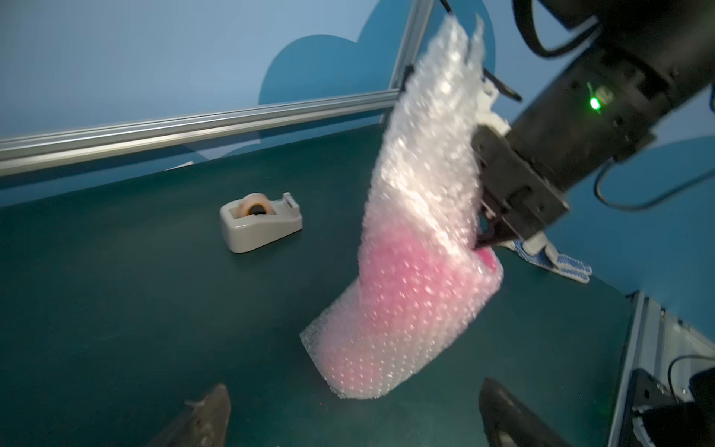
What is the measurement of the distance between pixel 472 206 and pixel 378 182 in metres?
0.059

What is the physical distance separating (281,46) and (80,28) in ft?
0.870

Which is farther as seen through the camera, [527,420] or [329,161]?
[329,161]

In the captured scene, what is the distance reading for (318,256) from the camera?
14.55 inches

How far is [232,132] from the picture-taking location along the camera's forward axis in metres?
0.438

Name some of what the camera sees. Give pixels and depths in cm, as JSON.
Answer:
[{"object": "goblet", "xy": [406, 278], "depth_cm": 14.1}, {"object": "tape dispenser", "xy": [261, 222], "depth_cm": 33.8}, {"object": "bubble wrap", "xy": [425, 154], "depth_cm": 12.6}]

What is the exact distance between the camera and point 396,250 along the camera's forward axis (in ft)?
0.450

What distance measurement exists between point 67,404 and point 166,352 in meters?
0.076

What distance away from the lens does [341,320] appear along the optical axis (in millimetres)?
190

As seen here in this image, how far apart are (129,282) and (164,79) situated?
29.3 cm

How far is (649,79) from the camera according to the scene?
11.5cm

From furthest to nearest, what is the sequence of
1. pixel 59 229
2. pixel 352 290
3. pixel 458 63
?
pixel 59 229 → pixel 352 290 → pixel 458 63

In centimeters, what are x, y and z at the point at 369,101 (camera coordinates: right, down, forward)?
(3.5, -28.0, 59.7)

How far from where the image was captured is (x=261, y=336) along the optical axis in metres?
0.287

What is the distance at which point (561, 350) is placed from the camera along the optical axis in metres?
0.362

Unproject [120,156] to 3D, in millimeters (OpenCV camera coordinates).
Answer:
(-353, -100, 376)

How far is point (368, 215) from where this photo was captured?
5.56 inches

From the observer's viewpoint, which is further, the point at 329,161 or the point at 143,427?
the point at 329,161
